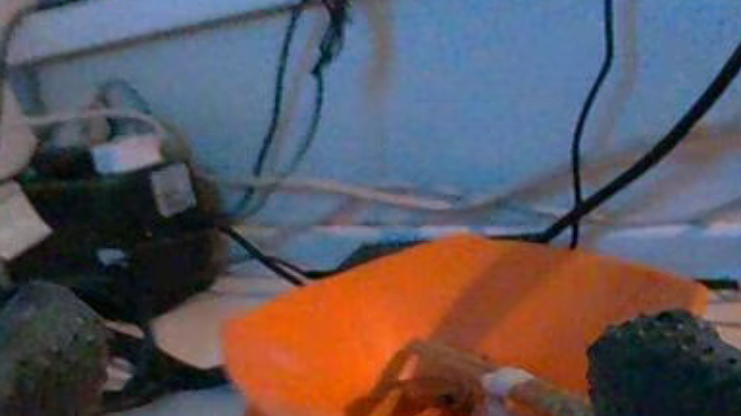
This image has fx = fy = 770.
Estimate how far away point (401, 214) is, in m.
0.548
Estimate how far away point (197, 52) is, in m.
0.607
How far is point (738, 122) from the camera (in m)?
0.408
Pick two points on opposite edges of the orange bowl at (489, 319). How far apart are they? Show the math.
Real span ≈ 20.2 cm
Edges: (228, 369), (693, 281)
Span in pixels = √((693 − 228)² + (369 − 281)²) = 473 px
